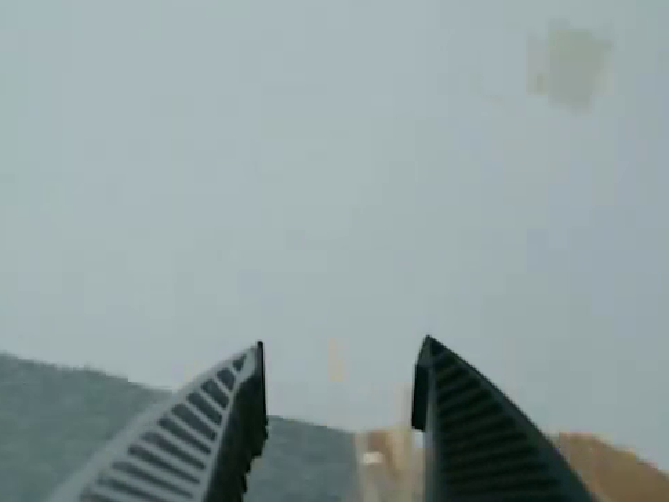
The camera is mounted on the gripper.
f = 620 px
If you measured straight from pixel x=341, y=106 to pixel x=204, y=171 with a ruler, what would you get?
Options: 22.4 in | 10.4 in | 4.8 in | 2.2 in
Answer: 4.8 in
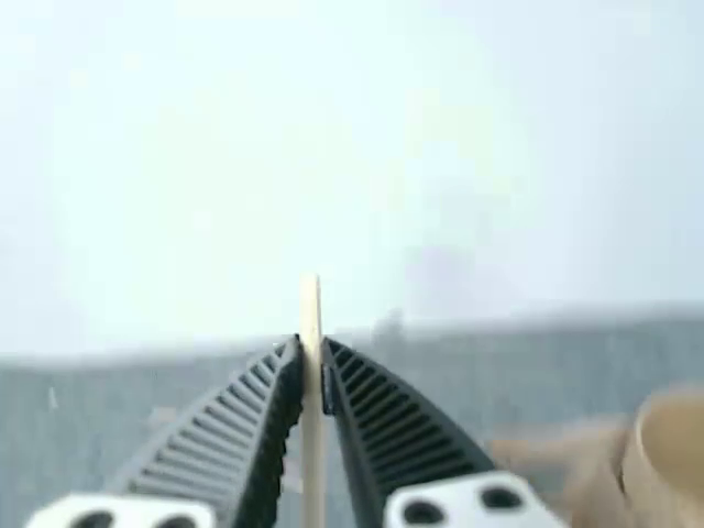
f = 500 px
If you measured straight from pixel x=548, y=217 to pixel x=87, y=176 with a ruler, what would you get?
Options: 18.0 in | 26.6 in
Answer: 18.0 in
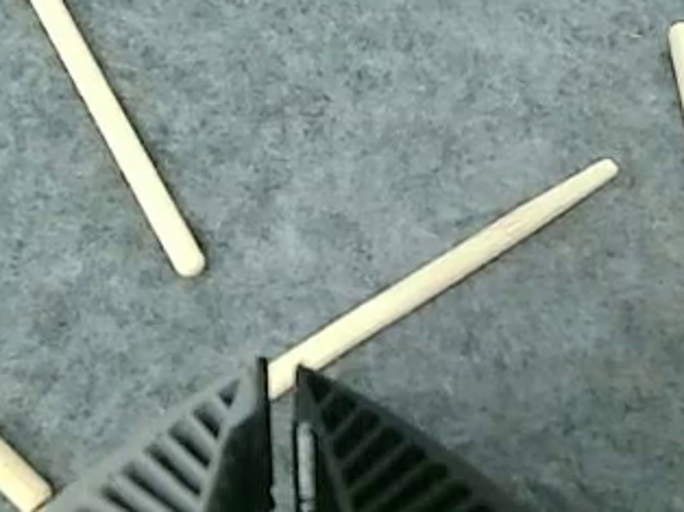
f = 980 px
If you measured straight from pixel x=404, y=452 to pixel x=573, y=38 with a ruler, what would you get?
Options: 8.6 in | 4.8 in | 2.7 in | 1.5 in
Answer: 4.8 in
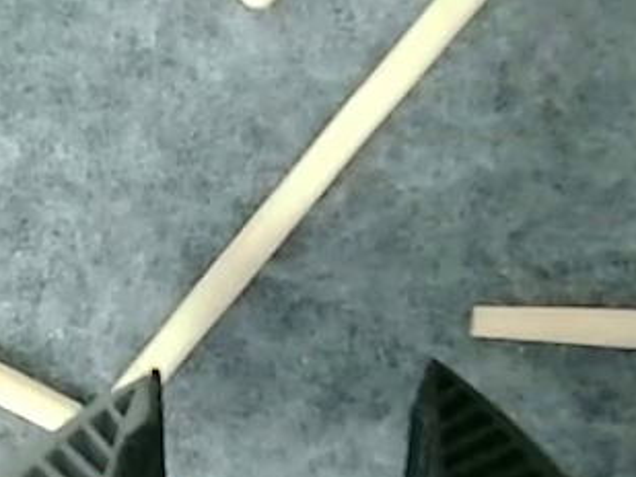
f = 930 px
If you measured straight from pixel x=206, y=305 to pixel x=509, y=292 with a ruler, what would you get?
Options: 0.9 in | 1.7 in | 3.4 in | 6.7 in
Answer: 1.7 in
